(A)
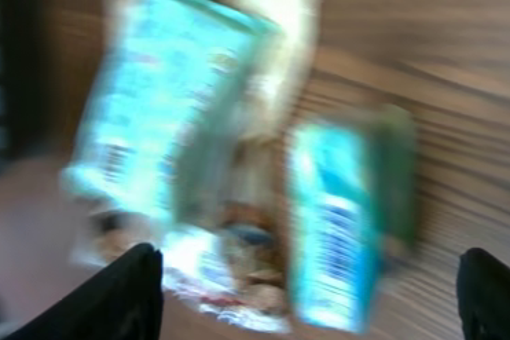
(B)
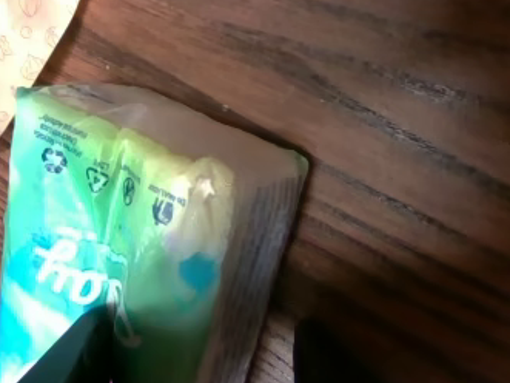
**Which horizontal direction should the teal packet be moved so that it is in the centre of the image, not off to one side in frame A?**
Left

